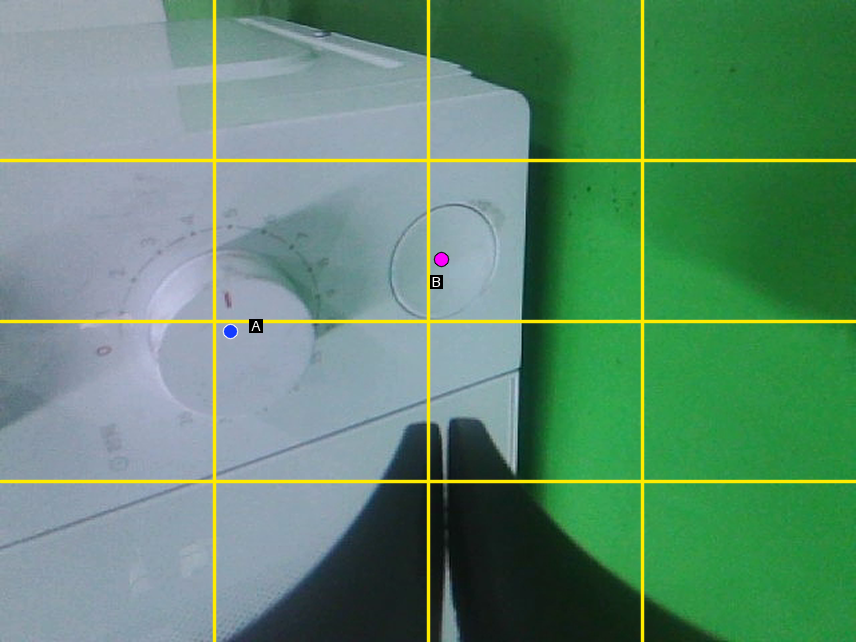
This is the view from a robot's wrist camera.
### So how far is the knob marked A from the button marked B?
Roughly 64mm.

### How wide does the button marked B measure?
Roughly 35mm.

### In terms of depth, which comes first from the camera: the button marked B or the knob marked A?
The knob.

